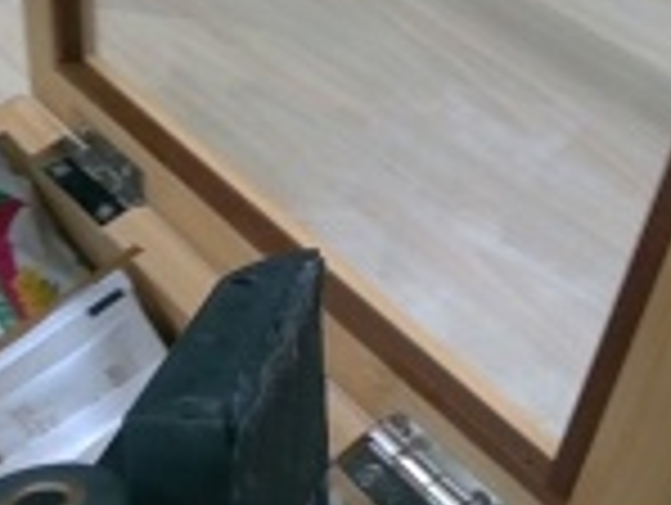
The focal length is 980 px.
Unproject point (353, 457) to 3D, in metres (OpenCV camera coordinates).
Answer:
(0.005, 0.045, 0.217)

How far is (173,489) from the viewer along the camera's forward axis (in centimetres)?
7.3

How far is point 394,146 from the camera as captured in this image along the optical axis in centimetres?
19.9

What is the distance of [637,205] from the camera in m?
0.156

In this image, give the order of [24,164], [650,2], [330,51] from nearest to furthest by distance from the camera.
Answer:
[650,2] → [330,51] → [24,164]

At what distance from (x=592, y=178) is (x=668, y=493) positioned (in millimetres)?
55

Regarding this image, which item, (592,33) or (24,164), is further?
(24,164)

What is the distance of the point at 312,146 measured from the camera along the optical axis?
21.9 centimetres

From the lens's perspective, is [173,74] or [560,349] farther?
[173,74]

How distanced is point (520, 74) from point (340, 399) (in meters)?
0.093

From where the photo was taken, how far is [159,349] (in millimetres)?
268

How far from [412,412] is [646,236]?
0.080 metres

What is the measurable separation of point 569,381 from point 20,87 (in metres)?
0.321

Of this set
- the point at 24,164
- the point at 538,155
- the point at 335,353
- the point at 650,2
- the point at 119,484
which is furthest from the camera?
the point at 24,164

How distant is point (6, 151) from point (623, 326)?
21.1cm

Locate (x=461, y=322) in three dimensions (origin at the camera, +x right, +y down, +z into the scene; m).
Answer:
(0.026, 0.014, 0.199)

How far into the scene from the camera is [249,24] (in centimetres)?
22.3

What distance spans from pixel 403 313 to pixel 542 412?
4.0 cm

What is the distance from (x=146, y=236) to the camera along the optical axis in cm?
26.6

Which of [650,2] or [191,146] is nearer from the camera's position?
[650,2]

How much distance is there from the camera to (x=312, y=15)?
8.10 inches

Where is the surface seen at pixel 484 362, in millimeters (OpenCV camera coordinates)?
(31, 22, 197)

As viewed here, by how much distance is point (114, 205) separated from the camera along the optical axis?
0.279 m
